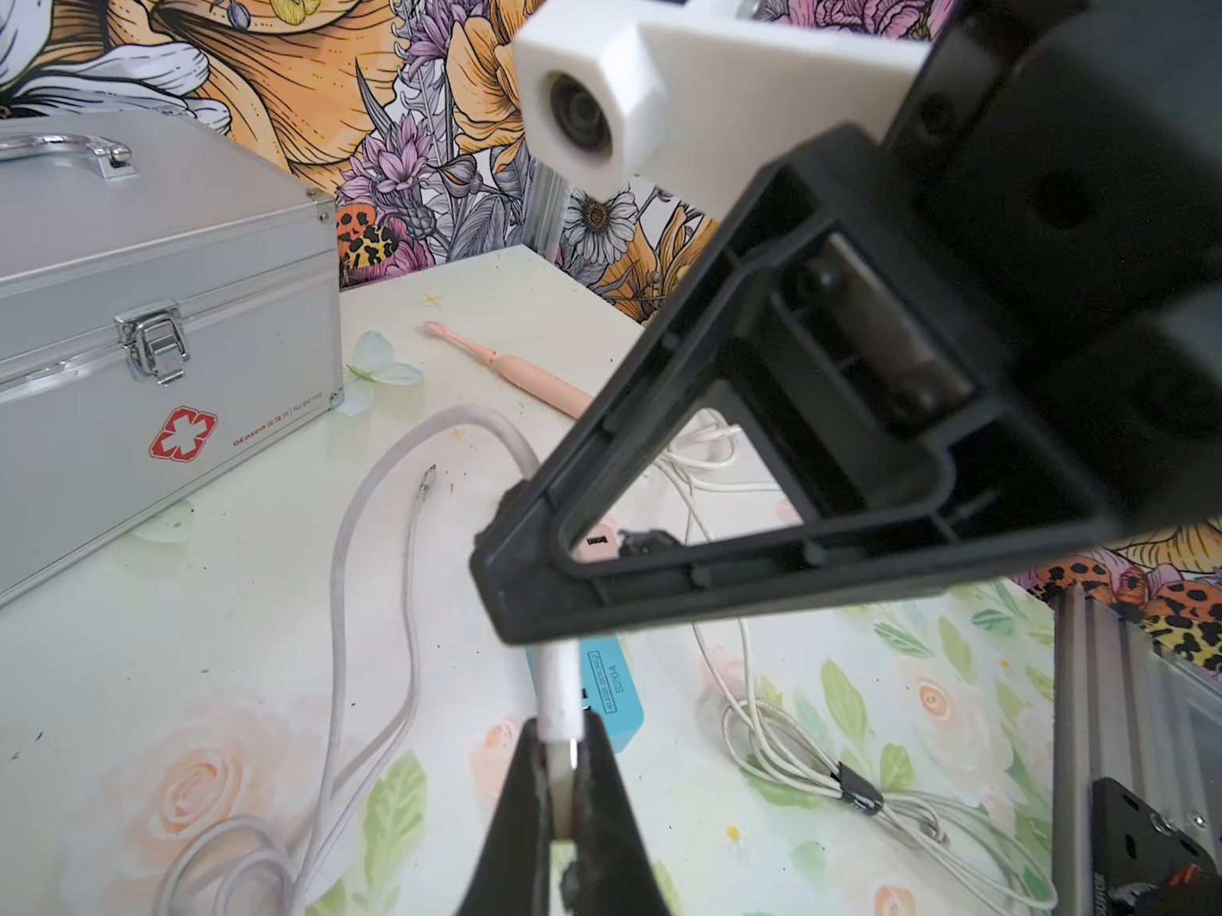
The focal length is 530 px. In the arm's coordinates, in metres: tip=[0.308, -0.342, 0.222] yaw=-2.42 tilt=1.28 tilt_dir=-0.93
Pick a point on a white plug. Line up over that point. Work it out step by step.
White plug: at (558, 694)
Going straight down, the gripper lands at: (568, 748)
Gap right in the image ≈ -0.006 m
Gap up in the image ≈ 0.002 m
Image right, in the arm's axes = (cos(yaw), sin(yaw)) = (cos(-2.42), sin(-2.42)) = (-0.751, -0.661)
Image up, in the arm's axes = (-sin(yaw), cos(yaw)) = (0.661, -0.751)
Move = gap right * image right + gap up * image up = -0.006 * (-0.751, -0.661) + 0.002 * (0.661, -0.751) = (0.006, 0.002) m
New position = tip + move = (0.308, -0.342) + (0.006, 0.002) = (0.314, -0.340) m
Length of the move = sqrt(0.006^2 + 0.002^2) = 0.006 m
Already lined up (within 0.02 m)? 0.006 < 0.02, so yes
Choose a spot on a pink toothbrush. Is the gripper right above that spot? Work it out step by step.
Pink toothbrush: at (507, 367)
Going straight down, the gripper lands at: (568, 748)
Gap right in the image ≈ -0.003 m
Gap up in the image ≈ 0.392 m
Image right, in the arm's axes = (cos(yaw), sin(yaw)) = (cos(-2.42), sin(-2.42)) = (-0.751, -0.661)
Image up, in the arm's axes = (-sin(yaw), cos(yaw)) = (0.661, -0.751)
Move = gap right * image right + gap up * image up = -0.003 * (-0.751, -0.661) + 0.392 * (0.661, -0.751) = (0.261, -0.292) m
New position = tip + move = (0.308, -0.342) + (0.261, -0.292) = (0.569, -0.634) m
Length of the move = sqrt(0.261^2 + (-0.292)^2) = 0.392 m
Lined up (within 0.02 m)? 0.392 >= 0.02, so no
